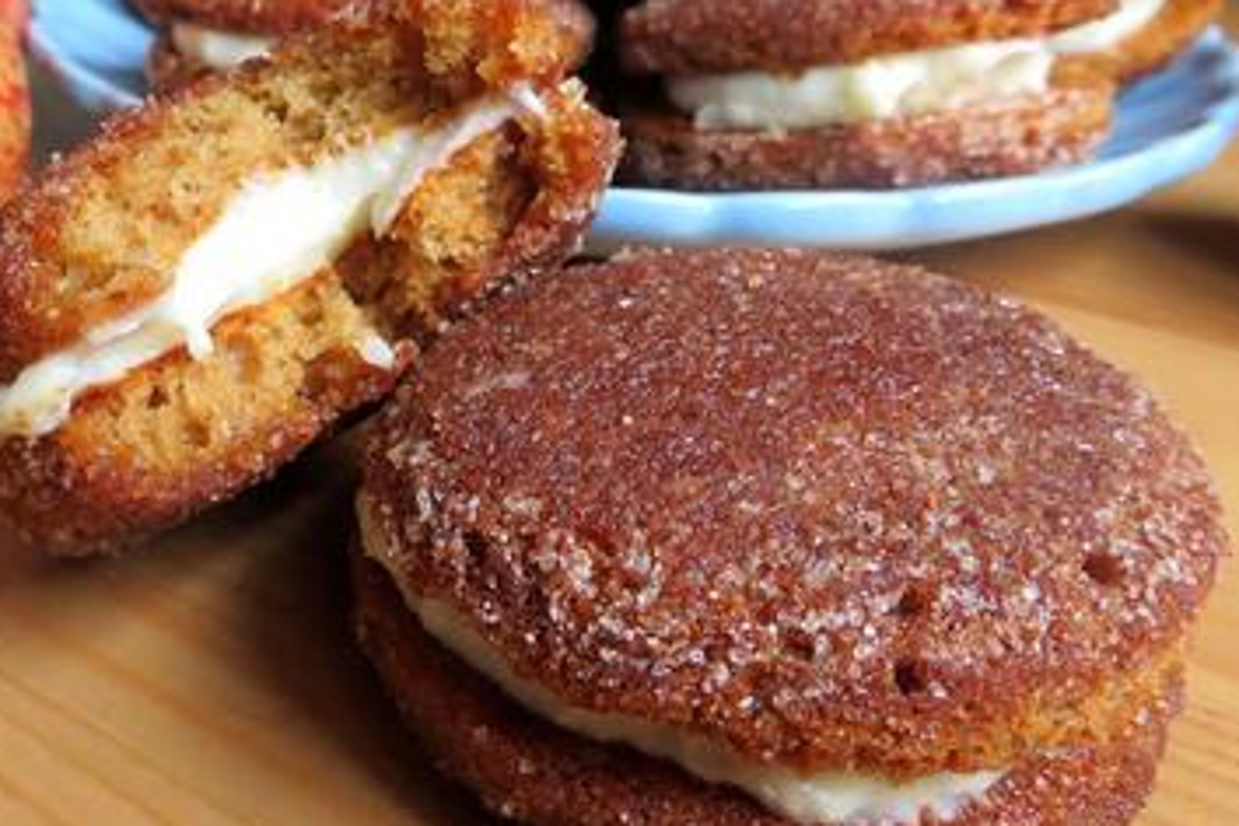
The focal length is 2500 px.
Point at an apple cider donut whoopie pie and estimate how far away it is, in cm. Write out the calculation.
Location: (782, 579)
Opposite edges: (362, 509), (1181, 649)
Apparent size = sqrt((1181 - 362)^2 + (649 - 509)^2) = 831 px
True size: about 7.4 cm
Distance = focal length * true size / apparent size = 2500 * 7.4 / 831 = 22.3 cm
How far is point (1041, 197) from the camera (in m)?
0.309
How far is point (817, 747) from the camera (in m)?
0.215
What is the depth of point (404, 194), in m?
0.267
